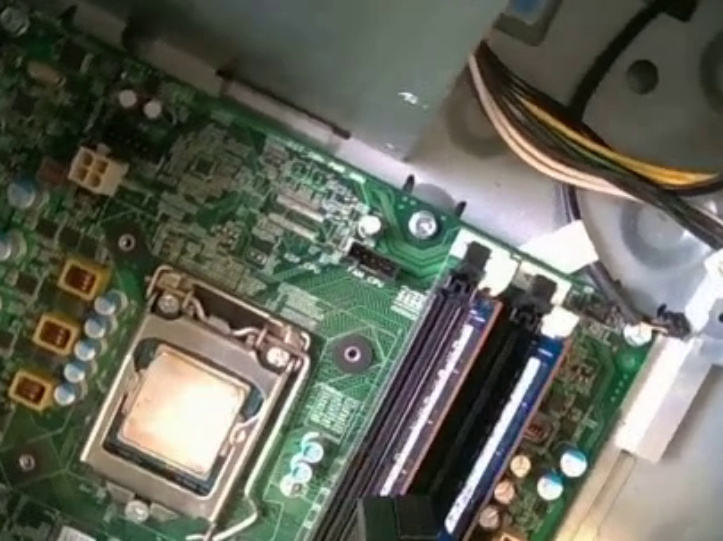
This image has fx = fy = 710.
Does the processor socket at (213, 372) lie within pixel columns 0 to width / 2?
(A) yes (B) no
A
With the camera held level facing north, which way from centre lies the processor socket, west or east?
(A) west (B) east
A
